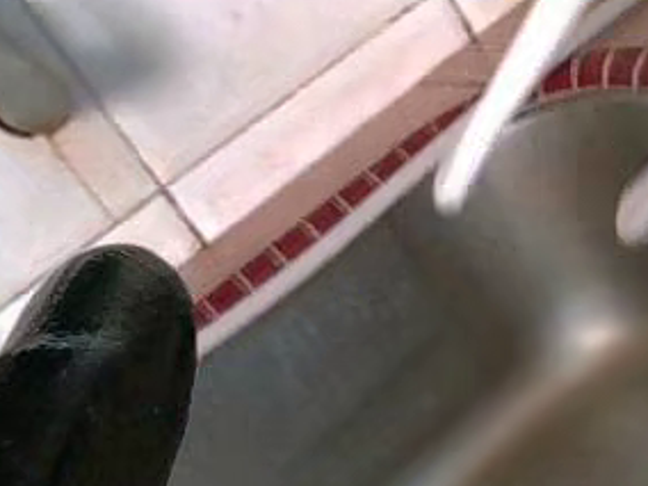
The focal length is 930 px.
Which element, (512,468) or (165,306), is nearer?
(165,306)

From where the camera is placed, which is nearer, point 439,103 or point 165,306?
point 165,306

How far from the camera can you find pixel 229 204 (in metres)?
0.476

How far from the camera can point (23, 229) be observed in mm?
446

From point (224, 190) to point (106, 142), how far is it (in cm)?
6.3

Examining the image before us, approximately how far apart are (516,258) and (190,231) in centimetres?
16.5

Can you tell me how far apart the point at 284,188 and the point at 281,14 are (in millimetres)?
89

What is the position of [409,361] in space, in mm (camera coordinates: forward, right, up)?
(424, 40, -56)

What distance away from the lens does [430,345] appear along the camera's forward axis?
0.426 meters

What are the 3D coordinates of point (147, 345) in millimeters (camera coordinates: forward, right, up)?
(90, -17, -10)

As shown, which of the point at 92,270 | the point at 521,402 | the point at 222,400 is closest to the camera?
the point at 92,270

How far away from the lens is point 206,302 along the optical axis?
41.2cm

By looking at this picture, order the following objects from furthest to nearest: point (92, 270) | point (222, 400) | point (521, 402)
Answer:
1. point (521, 402)
2. point (222, 400)
3. point (92, 270)

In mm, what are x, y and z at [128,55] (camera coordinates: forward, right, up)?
(451, -93, 90)

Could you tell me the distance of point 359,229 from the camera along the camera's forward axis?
40.1 cm

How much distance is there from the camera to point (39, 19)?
0.436 m

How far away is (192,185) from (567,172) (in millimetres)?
186

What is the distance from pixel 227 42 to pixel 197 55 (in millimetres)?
17

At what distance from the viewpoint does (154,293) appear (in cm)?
9.7

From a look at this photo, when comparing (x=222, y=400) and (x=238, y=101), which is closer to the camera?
(x=222, y=400)

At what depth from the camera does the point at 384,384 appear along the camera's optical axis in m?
0.422

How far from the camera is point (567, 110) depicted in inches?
15.46

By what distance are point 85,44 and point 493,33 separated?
21.0 cm
